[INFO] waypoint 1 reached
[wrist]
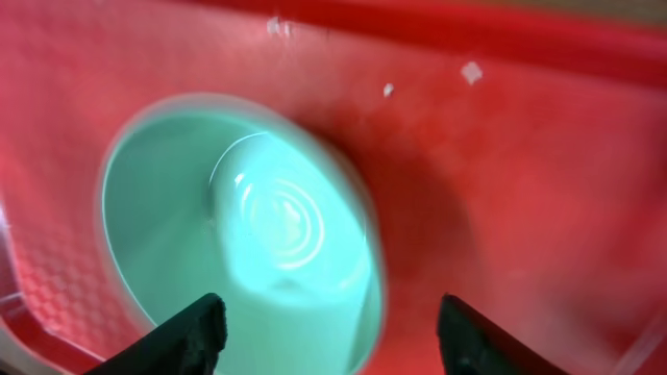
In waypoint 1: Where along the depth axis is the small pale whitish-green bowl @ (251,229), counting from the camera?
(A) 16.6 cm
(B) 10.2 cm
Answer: A
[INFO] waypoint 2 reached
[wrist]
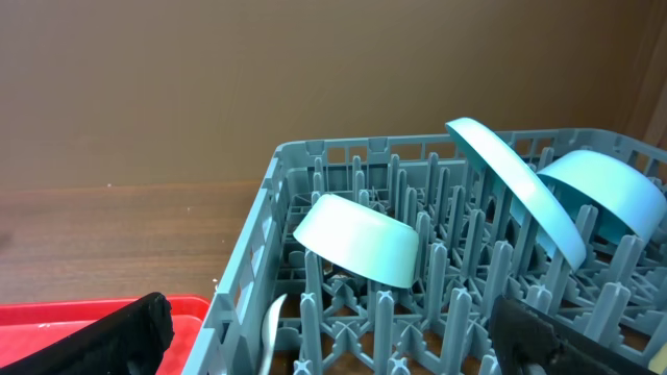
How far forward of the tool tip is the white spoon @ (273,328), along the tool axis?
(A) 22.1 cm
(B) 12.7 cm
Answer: B
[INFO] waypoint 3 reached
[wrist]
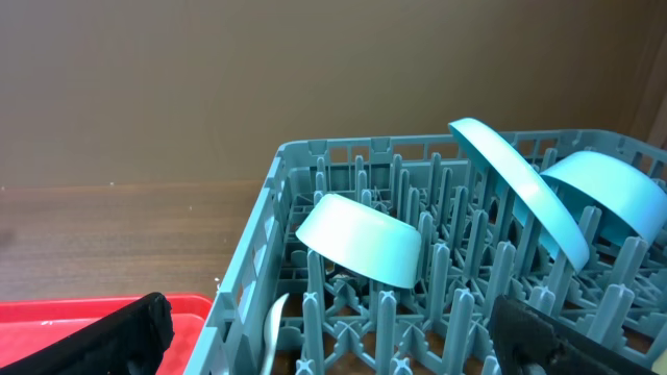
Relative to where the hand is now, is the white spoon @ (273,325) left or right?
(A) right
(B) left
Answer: B
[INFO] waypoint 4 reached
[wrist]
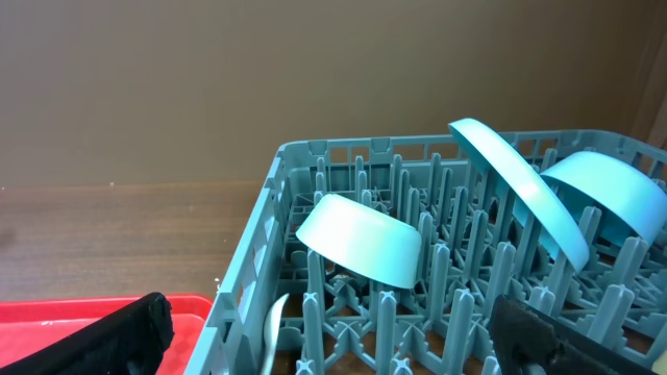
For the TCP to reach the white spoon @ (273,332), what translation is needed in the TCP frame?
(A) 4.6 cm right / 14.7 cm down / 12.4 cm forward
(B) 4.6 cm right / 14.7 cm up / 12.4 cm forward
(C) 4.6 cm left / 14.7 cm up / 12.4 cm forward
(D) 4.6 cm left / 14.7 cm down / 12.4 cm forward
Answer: D
